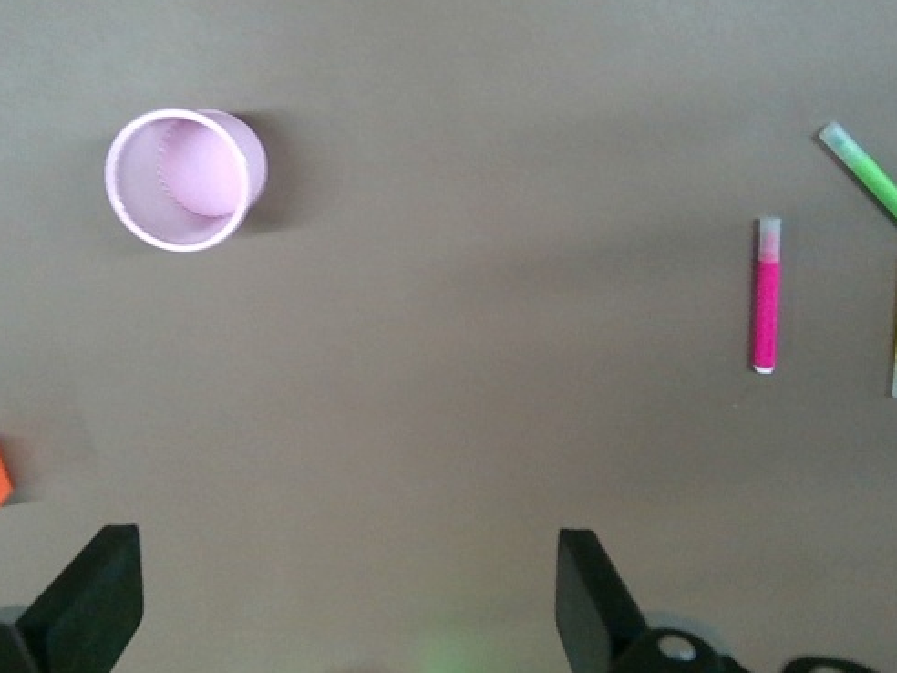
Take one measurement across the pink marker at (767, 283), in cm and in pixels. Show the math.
Real span: about 13.1 cm
Edges: (764, 373), (770, 218)
Span in the image = sqrt((770 - 764)^2 + (373 - 218)^2) = 155 px
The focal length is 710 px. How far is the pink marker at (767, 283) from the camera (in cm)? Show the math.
Distance = focal length * real span / span in the image = 710 * 13.1 / 155 = 60.0 cm
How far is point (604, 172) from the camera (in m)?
0.550
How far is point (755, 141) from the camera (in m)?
0.548
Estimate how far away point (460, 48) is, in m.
0.519
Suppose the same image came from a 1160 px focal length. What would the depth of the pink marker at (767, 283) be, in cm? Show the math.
Distance = focal length * real span / span in the image = 1160 * 13.1 / 155 = 98.0 cm
